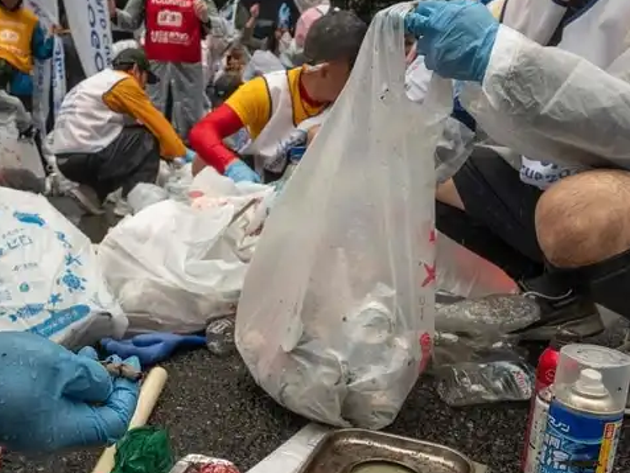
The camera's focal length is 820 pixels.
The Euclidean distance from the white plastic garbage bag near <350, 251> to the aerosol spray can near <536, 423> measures 32.4 centimeters.
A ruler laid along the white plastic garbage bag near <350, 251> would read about 57.2 centimeters.
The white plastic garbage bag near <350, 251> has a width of 23.8 centimeters.
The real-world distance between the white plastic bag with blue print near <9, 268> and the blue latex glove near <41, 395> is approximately 66.1 centimeters.
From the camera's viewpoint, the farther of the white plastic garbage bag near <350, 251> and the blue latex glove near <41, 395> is the white plastic garbage bag.
